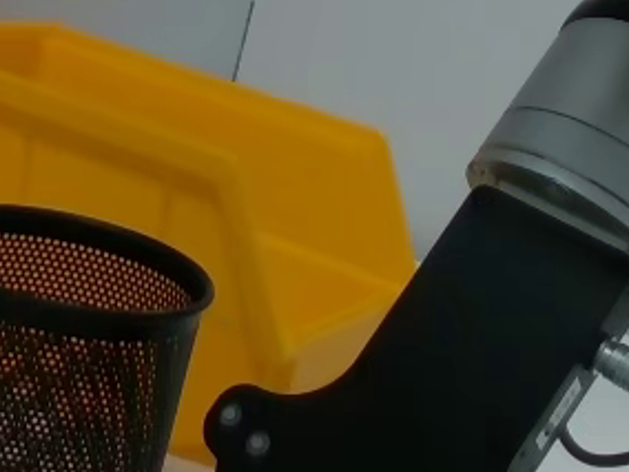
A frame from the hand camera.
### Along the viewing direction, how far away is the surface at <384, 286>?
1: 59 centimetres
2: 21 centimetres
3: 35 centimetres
1: 59 centimetres

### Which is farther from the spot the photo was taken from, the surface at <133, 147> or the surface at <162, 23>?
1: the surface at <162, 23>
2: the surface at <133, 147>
1: the surface at <162, 23>

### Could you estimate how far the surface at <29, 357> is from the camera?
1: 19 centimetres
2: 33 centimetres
2: 33 centimetres

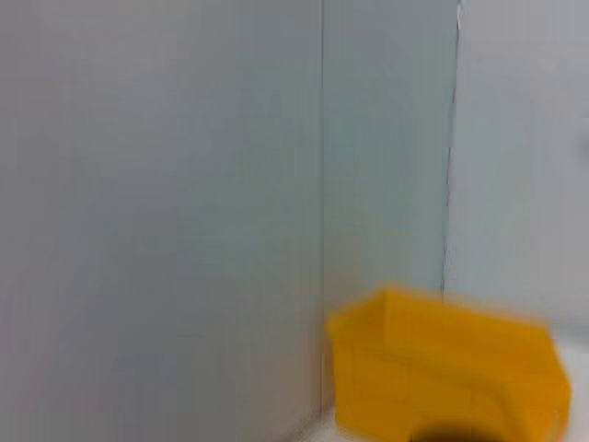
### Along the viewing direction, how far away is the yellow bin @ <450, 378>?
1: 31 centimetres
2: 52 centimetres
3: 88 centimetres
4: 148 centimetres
2: 52 centimetres

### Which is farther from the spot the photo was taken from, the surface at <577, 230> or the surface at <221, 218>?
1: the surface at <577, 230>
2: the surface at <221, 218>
1: the surface at <577, 230>

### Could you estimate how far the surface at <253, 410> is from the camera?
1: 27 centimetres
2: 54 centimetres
2: 54 centimetres

